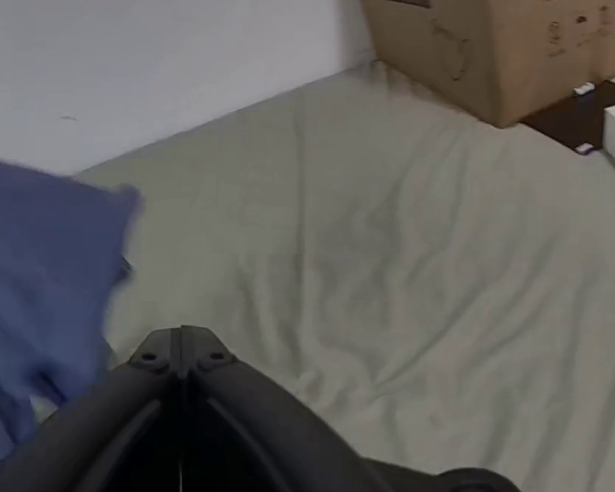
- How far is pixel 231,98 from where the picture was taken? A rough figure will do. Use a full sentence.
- From where the picture was taken, pixel 231,98 is about 1.14 m away.
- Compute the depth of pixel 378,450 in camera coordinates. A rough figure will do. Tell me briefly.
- The camera's distance to pixel 378,450 comes out to 0.37 m.
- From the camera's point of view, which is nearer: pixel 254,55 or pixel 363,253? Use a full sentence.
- Of pixel 254,55 and pixel 363,253, the camera is closer to pixel 363,253.
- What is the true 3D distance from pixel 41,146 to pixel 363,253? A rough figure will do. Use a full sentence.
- Measured point to point, pixel 41,146 and pixel 363,253 are 1.04 m apart.
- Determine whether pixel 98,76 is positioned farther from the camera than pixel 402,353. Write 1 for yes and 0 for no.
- 1
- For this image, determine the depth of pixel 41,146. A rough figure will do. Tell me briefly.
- Pixel 41,146 has a depth from the camera of 1.06 m.
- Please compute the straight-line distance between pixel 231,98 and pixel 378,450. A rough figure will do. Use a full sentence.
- The segment joining pixel 231,98 and pixel 378,450 has a length of 1.02 m.
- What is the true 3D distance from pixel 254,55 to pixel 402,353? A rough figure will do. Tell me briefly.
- The Euclidean distance from pixel 254,55 to pixel 402,353 measures 0.94 m.
